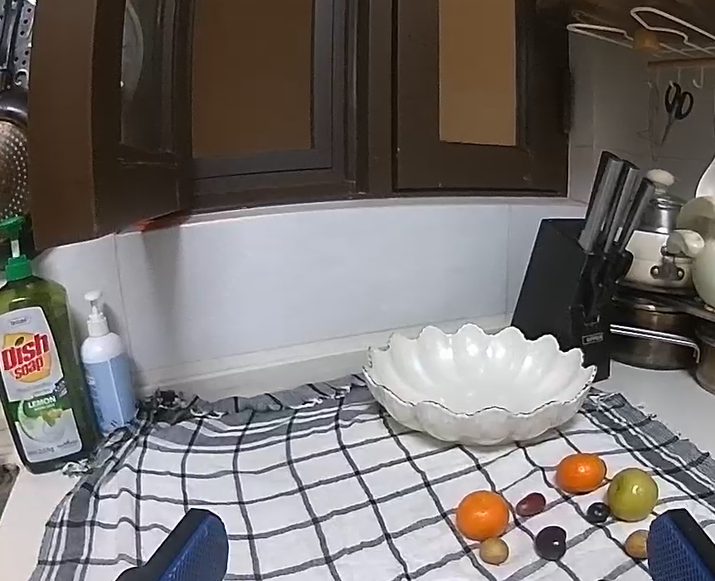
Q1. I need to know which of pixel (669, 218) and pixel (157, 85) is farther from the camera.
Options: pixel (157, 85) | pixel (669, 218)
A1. pixel (669, 218)

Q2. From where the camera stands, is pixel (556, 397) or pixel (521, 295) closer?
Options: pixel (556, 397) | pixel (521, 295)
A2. pixel (556, 397)

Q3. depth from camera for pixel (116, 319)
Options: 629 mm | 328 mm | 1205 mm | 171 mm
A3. 629 mm

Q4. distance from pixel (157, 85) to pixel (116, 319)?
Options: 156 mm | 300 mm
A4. 300 mm

